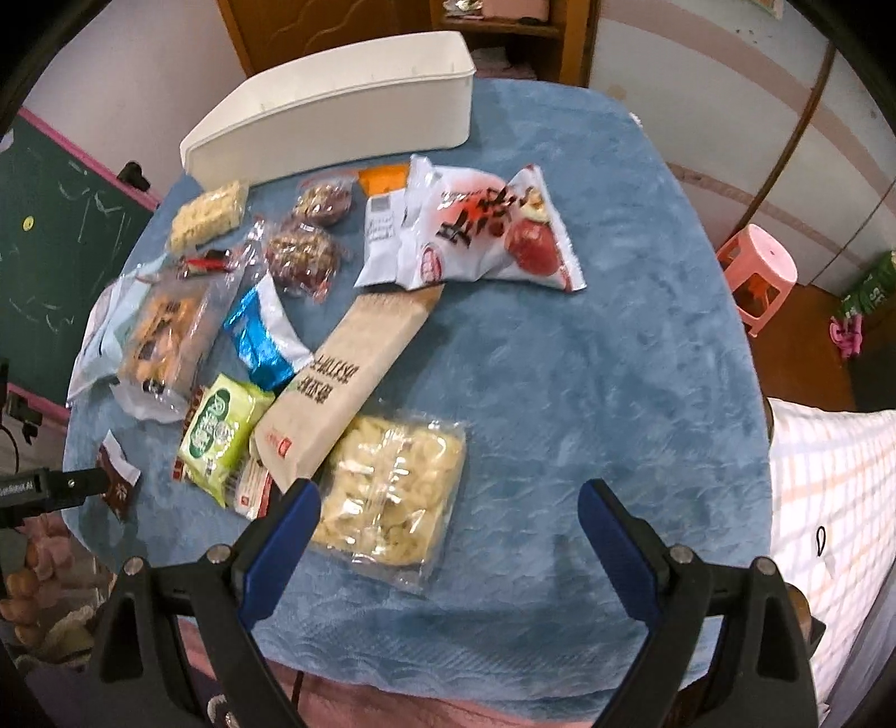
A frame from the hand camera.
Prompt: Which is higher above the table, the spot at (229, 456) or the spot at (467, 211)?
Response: the spot at (467, 211)

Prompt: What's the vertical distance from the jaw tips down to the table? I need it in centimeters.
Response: 4.3 cm

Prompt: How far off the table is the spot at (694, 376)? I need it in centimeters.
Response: 0.0 cm

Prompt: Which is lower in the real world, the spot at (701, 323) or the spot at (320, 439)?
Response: the spot at (701, 323)

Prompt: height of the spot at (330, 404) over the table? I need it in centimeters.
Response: 3.4 cm

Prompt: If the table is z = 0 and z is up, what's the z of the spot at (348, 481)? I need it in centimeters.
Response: 2.7 cm

